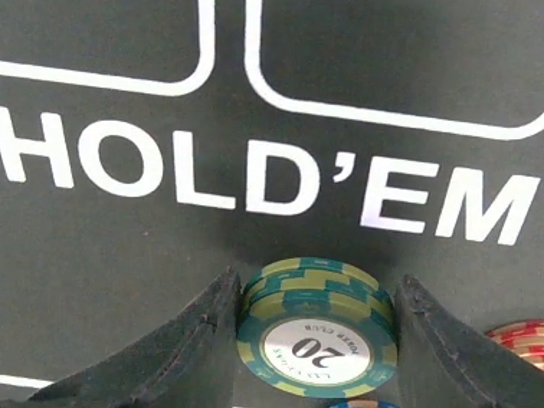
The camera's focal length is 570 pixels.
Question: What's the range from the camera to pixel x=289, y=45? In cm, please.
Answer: 12

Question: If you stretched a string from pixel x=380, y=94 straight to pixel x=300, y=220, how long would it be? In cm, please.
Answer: 4

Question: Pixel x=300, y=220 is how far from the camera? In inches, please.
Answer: 6

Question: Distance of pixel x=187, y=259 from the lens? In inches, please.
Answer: 7

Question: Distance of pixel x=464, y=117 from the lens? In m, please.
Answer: 0.13

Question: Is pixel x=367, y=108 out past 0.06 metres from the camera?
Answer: Yes

